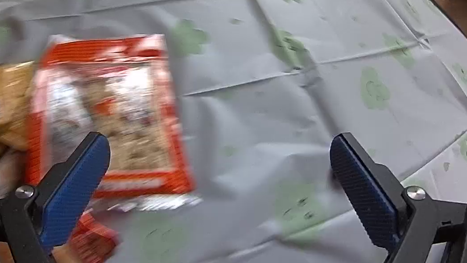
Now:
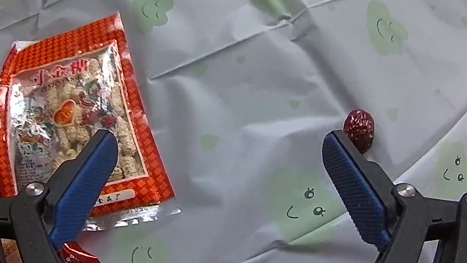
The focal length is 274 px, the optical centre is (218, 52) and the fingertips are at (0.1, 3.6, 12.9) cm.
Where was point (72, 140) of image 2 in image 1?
[109, 131]
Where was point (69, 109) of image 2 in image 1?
[109, 104]
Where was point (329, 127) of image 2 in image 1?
[322, 154]
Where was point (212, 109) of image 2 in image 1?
[234, 127]
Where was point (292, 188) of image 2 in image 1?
[290, 196]
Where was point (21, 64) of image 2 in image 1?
[61, 55]
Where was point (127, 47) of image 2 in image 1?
[167, 65]
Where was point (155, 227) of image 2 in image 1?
[176, 213]
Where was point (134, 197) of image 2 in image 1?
[159, 186]
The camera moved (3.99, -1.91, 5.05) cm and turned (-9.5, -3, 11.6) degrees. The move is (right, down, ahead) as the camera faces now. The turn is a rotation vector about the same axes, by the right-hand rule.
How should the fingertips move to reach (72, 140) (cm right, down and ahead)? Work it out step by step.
Match in image 1: (109, 131)
Lens distortion: too large to triangulate
Depth by eye: about 17.7 cm
Right of the camera: about -11.0 cm
Down from the camera: about 6.6 cm
From the fingertips = (right, down, depth) - fingertips = (-11.0, 6.6, 17.7) - (0.1, 3.6, 12.9) = (-11.1, 3.0, 4.8) cm
Would the fingertips close on that exact spot? no
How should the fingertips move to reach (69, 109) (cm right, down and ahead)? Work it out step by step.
Match in image 1: (109, 104)
Lens distortion: too large to triangulate
Depth by eye: about 19.2 cm
Right of the camera: about -11.9 cm
Down from the camera: about 4.5 cm
From the fingertips = (right, down, depth) - fingertips = (-11.9, 4.5, 19.2) - (0.1, 3.6, 12.9) = (-12.0, 0.9, 6.3) cm
Would the fingertips close on that exact spot? no
